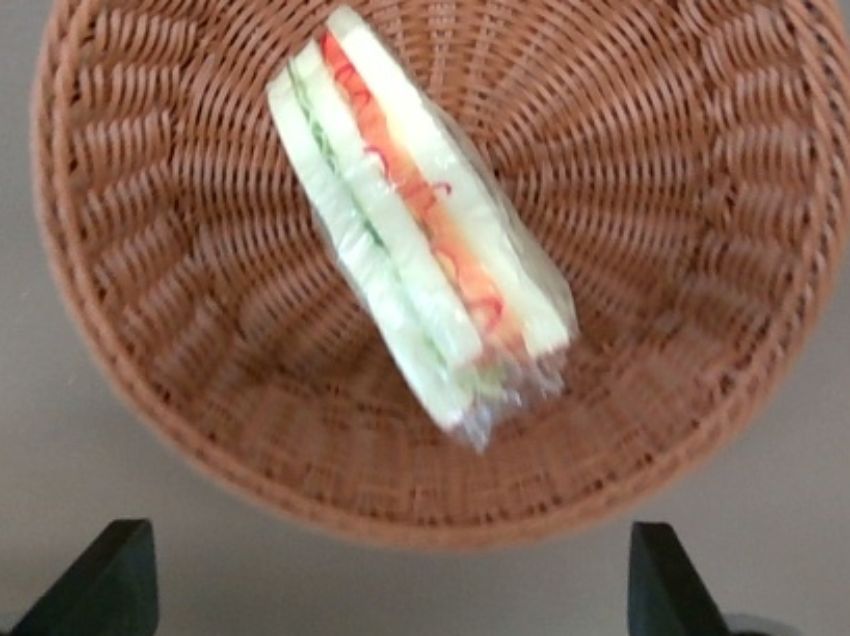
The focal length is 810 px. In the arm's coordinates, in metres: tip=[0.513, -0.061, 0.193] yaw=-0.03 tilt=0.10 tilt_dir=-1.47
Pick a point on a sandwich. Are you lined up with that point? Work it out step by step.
Sandwich: at (412, 227)
Spot straight below the gripper: (411, 390)
Offset right in the image ≈ 0.001 m
Offset up in the image ≈ 0.042 m
Image right, in the arm's axes = (cos(yaw), sin(yaw)) = (cos(-0.03), sin(-0.03)) = (1.000, -0.030)
Image up, in the arm's axes = (-sin(yaw), cos(yaw)) = (0.030, 1.000)
Move = offset right × image right + offset up × image up = 0.001 × (1.000, -0.030) + 0.042 × (0.030, 1.000) = (0.002, 0.042) m
Target = tip + move = (0.513, -0.061) + (0.002, 0.042) = (0.515, -0.019) m
Length of the move = √(0.002² + 0.042²) = 0.042 m
Lined up (within 0.02 m)? 0.042 ≥ 0.02, so no
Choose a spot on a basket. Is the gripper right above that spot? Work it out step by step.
Basket: at (701, 38)
Spot straight below the gripper: (411, 390)
Offset right in the image ≈ 0.110 m
Offset up in the image ≈ 0.098 m
Image right, in the arm's axes = (cos(yaw), sin(yaw)) = (cos(-0.03), sin(-0.03)) = (1.000, -0.030)
Image up, in the arm's axes = (-sin(yaw), cos(yaw)) = (0.030, 1.000)
Move = offset right × image right + offset up × image up = 0.110 × (1.000, -0.030) + 0.098 × (0.030, 1.000) = (0.113, 0.095) m
Target = tip + move = (0.513, -0.061) + (0.113, 0.095) = (0.626, 0.034) m
Length of the move = √(0.113² + 0.095²) = 0.148 m
Lined up (within 0.02 m)? 0.148 ≥ 0.02, so no
